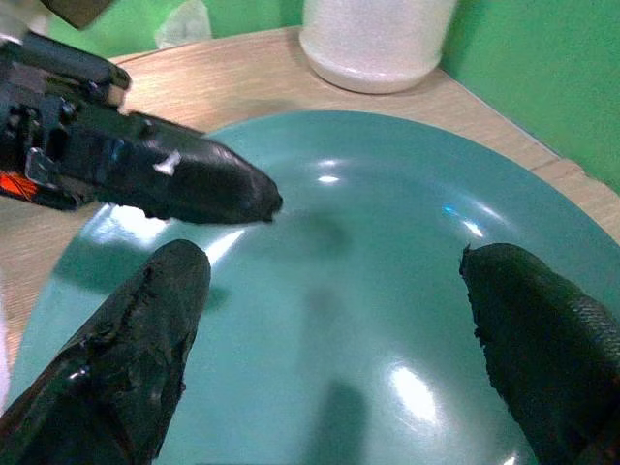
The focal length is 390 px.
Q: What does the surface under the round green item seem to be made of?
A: It seems to be made of wood, or something with a wood-like finish.
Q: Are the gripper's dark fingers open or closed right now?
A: The gripper is open, with a wide gap between its fingers.
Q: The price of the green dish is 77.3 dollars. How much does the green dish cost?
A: 77.3 dollars
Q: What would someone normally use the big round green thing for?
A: It looks like a plate, which is normally used for serving or holding food.
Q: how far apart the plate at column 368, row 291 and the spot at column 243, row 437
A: 74 mm
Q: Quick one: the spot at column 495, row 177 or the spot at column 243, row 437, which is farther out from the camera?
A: the spot at column 495, row 177
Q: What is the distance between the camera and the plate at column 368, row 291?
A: 167 mm
